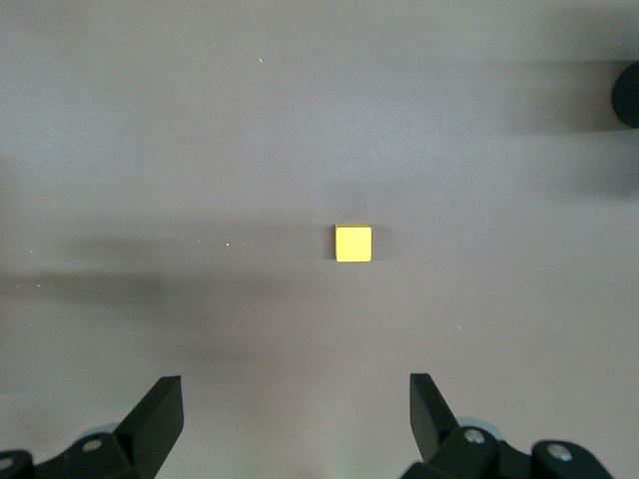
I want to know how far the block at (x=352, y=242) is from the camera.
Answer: 0.551 meters.
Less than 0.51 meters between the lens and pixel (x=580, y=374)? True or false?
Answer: False.
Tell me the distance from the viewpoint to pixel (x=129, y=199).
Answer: 0.587 meters.
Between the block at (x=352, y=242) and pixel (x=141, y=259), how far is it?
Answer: 0.333 meters.
